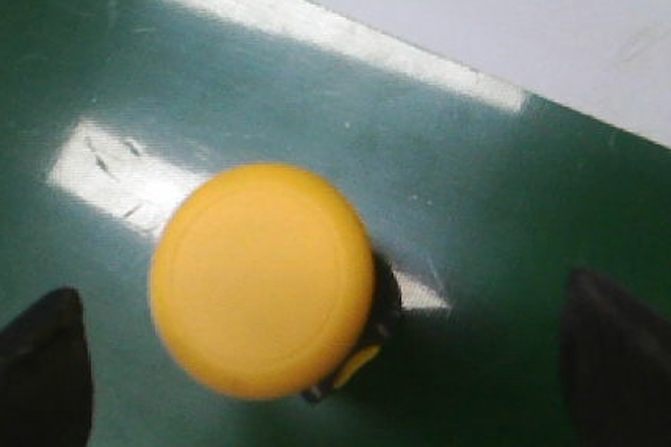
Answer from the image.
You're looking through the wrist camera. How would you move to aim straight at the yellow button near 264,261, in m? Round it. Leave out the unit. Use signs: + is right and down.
[-0.01, -0.01]
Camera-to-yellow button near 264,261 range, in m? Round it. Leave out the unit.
0.13
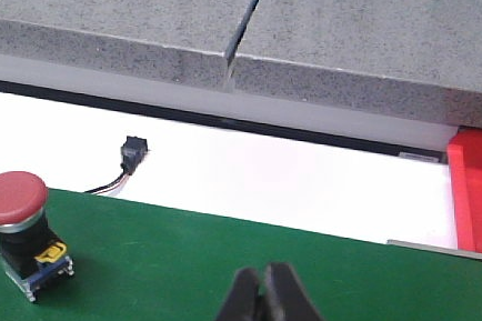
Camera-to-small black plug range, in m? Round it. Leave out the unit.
0.51
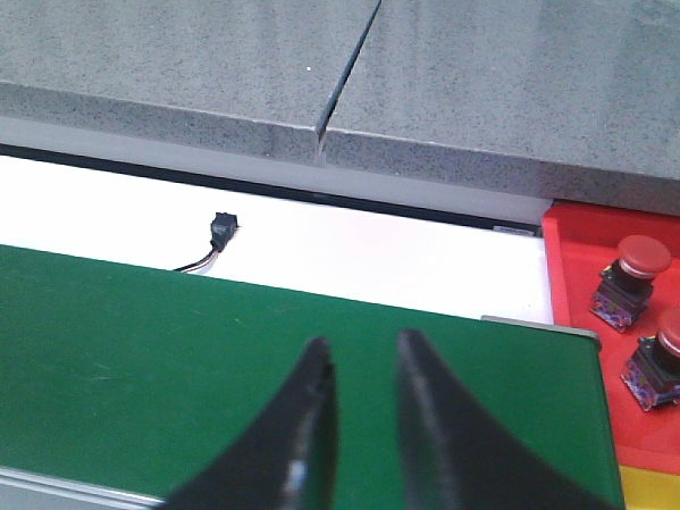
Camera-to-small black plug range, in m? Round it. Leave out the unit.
0.52
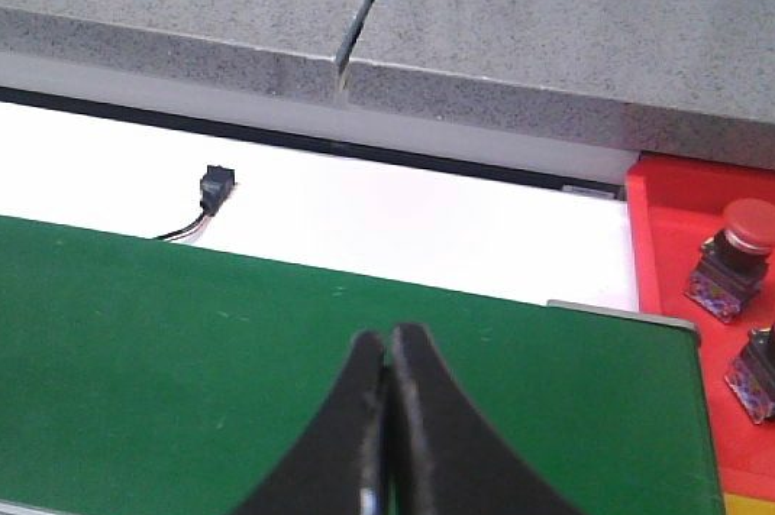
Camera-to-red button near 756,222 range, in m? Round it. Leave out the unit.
0.42
